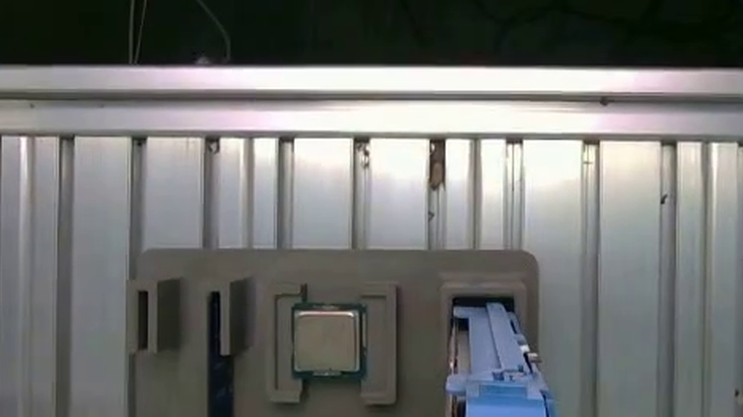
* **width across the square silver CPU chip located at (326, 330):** 0.03 meters
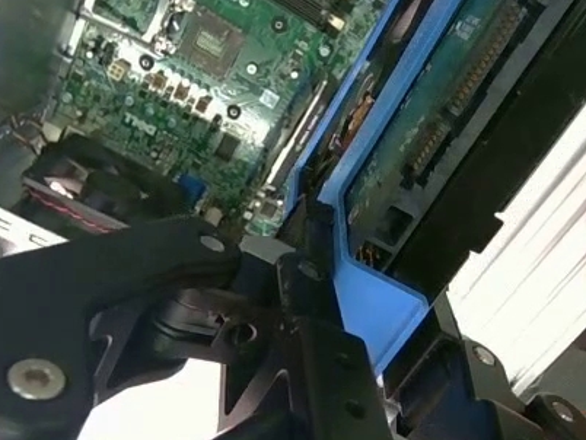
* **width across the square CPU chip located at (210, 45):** 0.04 meters
